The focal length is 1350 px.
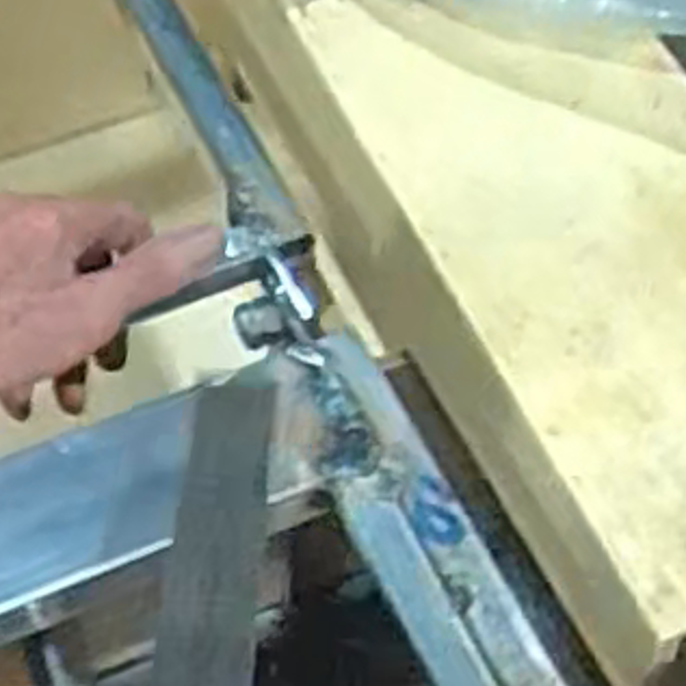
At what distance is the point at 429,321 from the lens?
1.974ft

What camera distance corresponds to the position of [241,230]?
58.9 centimetres

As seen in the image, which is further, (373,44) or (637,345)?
(373,44)

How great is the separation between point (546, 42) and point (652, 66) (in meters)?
0.045

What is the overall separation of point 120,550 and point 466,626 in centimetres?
12.8

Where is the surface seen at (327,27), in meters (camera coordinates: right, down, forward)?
(-0.007, -0.139, 0.591)

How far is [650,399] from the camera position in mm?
508

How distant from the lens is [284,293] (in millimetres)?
560

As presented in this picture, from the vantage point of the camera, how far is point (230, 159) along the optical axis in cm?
59.7

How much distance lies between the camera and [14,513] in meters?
0.512

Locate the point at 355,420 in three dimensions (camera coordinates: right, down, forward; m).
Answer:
(0.005, 0.030, 0.529)

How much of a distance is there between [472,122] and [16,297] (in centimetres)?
20.1

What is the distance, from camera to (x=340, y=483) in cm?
51.7

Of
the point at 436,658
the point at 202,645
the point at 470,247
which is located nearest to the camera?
the point at 202,645

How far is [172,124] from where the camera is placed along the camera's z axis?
1098 mm

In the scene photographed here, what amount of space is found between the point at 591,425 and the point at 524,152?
0.381ft

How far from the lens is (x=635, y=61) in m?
0.576

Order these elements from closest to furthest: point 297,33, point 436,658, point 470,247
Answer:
point 436,658 < point 470,247 < point 297,33

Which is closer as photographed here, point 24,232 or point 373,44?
point 24,232

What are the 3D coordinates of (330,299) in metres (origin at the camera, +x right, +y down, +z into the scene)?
(-0.006, -0.021, 0.647)

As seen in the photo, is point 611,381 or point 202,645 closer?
point 202,645

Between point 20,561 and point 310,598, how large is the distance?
17.94 inches

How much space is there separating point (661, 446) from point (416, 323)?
14.3 cm
